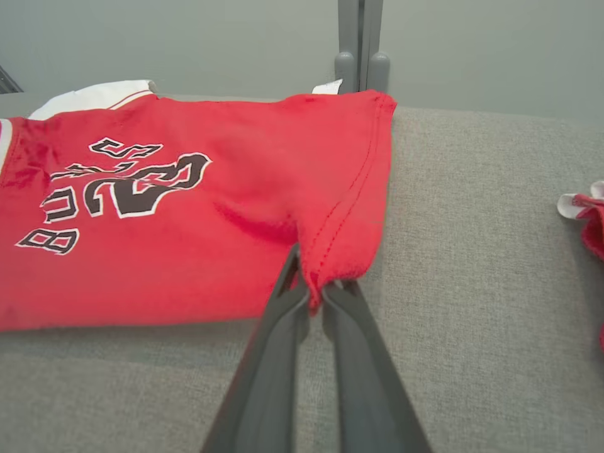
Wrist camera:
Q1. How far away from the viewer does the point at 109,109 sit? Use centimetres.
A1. I'd estimate 32.6 cm.

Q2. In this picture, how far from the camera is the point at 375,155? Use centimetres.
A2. 23.4 cm or so.

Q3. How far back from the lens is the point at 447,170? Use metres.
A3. About 0.252 m.

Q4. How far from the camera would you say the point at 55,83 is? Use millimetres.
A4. I'd say 844 mm.

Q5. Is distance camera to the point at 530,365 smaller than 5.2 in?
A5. no

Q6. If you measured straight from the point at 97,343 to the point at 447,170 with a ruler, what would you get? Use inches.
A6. Just about 11.2 in.

